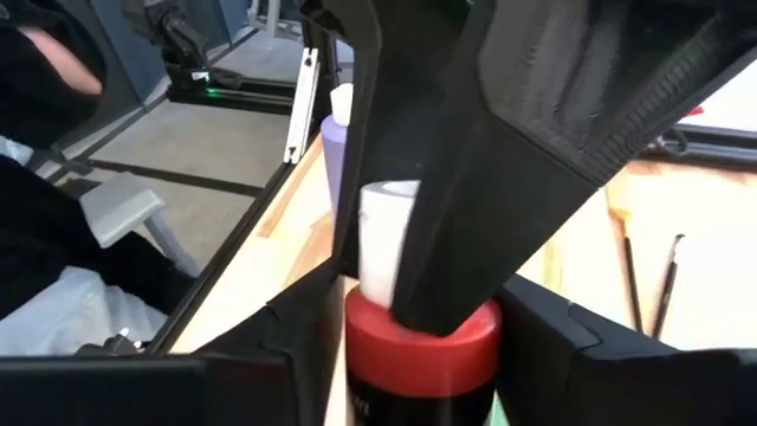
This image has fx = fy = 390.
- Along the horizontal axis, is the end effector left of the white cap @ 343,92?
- no
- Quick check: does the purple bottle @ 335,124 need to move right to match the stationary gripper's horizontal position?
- yes
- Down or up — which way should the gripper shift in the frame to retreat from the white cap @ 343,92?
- down
